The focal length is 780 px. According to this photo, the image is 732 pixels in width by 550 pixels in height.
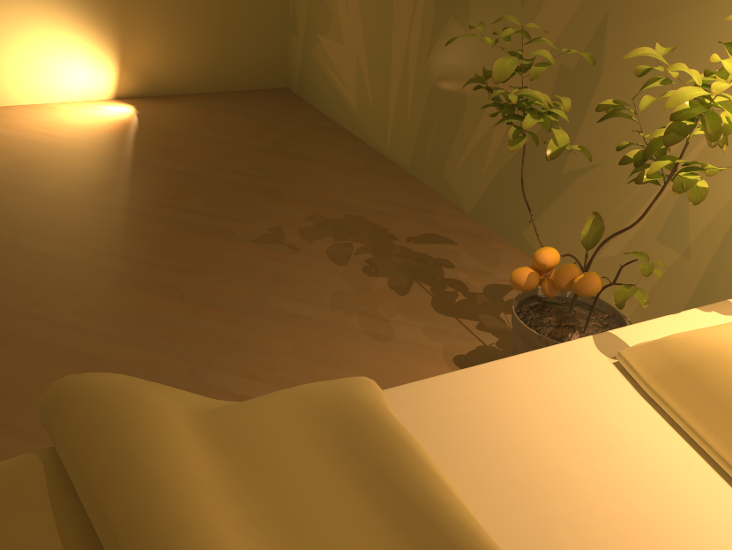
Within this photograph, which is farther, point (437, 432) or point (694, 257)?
point (694, 257)

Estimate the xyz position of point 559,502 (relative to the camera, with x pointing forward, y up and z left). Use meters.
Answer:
(1.09, -0.32, -0.27)

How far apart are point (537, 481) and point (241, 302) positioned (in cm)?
124

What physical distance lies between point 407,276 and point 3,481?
1.59 meters

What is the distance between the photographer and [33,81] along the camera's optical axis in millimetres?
3435

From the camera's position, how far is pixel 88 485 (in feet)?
2.98

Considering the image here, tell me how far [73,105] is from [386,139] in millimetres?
1444

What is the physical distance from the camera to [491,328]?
7.22 feet

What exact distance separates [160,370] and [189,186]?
1.13 meters

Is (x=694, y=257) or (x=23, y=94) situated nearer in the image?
(x=694, y=257)

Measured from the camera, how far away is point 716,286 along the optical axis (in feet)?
6.59

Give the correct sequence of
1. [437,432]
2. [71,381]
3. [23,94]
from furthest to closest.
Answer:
[23,94]
[437,432]
[71,381]

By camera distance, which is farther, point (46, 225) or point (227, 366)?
point (46, 225)

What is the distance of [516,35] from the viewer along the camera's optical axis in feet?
8.20

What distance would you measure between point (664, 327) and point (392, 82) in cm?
191

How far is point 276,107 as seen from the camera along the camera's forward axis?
3.76 meters

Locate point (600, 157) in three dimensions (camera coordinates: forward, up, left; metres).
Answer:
(2.28, 0.34, -0.67)

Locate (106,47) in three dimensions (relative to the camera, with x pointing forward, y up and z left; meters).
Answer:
(3.52, 1.03, 1.18)

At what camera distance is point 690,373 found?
1264mm

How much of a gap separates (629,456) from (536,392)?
0.60 feet

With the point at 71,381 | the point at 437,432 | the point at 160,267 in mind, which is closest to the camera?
the point at 71,381

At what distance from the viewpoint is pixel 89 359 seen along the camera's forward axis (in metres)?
1.89

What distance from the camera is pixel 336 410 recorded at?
1127mm
